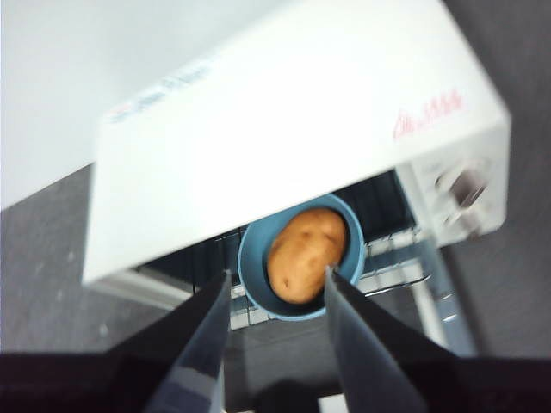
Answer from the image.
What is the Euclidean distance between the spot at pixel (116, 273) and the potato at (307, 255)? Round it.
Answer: 7 in
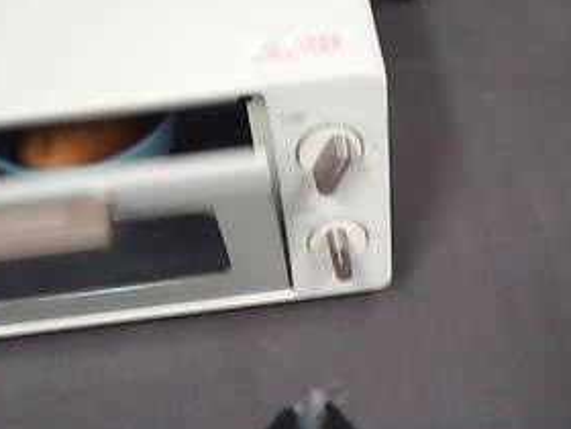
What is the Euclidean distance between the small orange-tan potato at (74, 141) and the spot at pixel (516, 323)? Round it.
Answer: 12 in
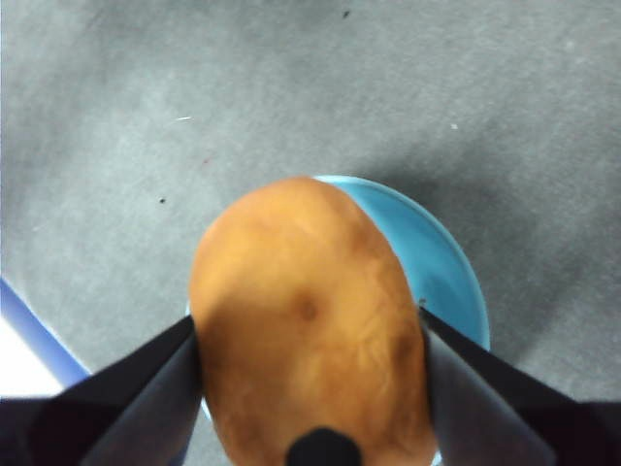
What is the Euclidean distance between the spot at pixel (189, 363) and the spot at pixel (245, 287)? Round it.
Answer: 1 in
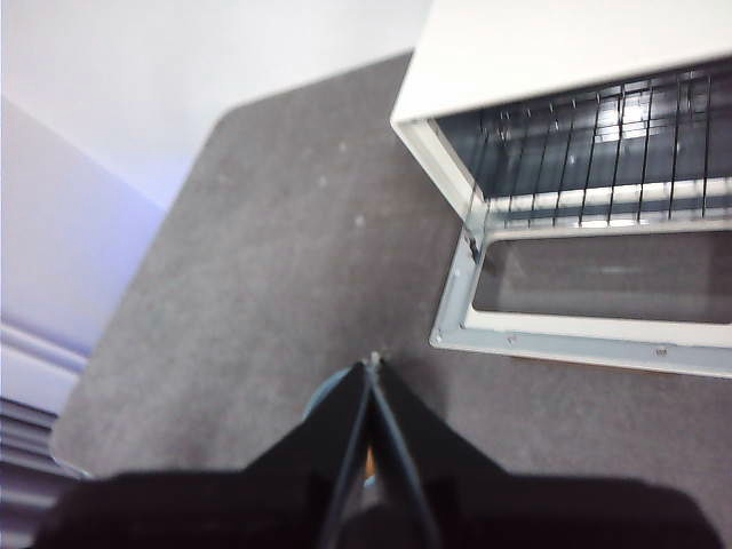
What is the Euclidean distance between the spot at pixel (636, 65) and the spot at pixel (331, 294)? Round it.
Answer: 17 in
